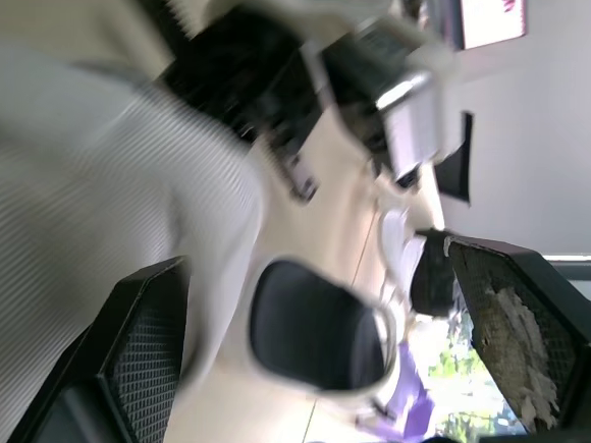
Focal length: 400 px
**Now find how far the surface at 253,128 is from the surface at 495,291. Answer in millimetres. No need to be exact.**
101 mm

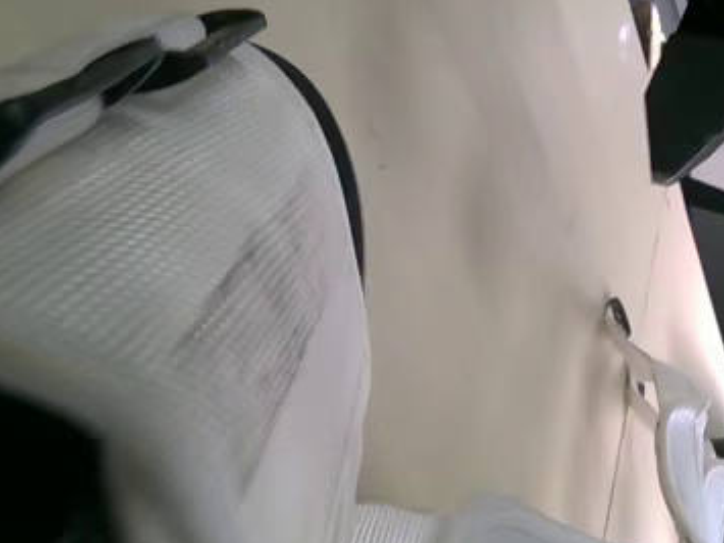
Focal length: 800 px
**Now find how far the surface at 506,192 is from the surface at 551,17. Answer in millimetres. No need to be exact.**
145 mm

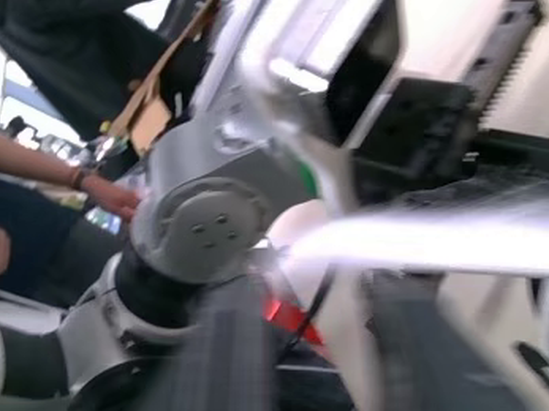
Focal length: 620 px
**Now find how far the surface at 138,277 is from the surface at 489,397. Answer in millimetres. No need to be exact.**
248 mm

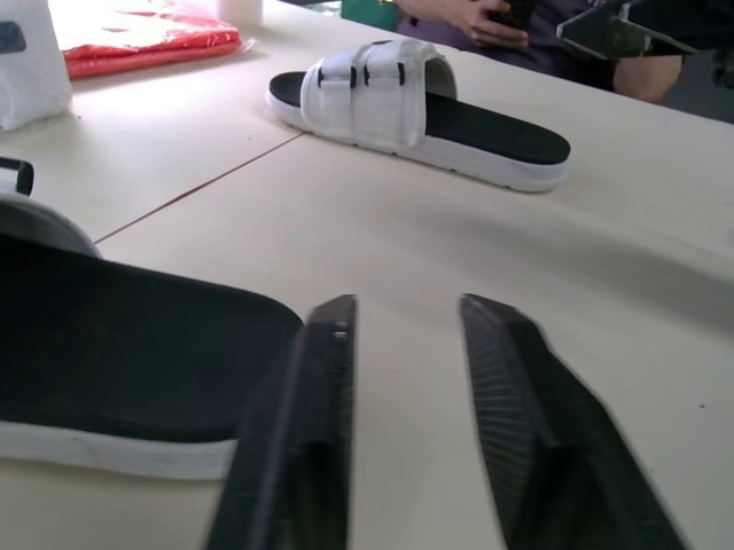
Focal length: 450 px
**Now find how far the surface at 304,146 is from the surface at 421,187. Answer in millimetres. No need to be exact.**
103 mm

